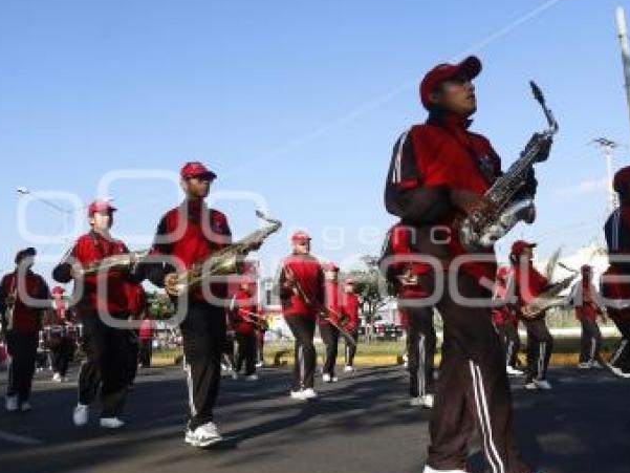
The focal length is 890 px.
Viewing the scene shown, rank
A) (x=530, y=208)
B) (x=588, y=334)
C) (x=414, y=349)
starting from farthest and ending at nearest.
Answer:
1. (x=588, y=334)
2. (x=414, y=349)
3. (x=530, y=208)

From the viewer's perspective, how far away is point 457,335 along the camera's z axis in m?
4.48

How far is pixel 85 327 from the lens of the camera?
26.9 ft

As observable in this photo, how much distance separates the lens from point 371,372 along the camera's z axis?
55.7ft

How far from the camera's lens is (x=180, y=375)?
56.2 ft

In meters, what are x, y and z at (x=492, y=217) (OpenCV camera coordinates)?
(0.87, -0.09, 4.37)

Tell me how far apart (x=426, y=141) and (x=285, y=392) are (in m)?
7.70

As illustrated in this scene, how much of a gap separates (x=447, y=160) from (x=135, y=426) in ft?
15.1

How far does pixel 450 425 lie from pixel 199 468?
166 centimetres

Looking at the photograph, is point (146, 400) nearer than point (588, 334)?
Yes

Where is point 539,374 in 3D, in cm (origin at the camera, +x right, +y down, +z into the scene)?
(286, 176, 1128)

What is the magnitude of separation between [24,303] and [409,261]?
7127 mm

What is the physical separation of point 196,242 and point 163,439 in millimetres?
1583

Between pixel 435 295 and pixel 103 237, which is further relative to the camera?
pixel 103 237

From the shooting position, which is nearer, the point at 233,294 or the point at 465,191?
the point at 465,191

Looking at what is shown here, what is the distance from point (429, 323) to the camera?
9.43m

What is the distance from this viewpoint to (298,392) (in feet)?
35.1

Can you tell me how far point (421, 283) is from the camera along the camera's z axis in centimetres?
475

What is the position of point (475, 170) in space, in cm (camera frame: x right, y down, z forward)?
(84, -34, 463)

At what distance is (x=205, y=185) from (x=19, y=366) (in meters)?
4.83

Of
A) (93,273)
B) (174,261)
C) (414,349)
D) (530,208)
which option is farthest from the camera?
(414,349)

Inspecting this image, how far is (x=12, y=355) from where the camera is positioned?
34.5ft

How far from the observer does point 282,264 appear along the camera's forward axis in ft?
38.6
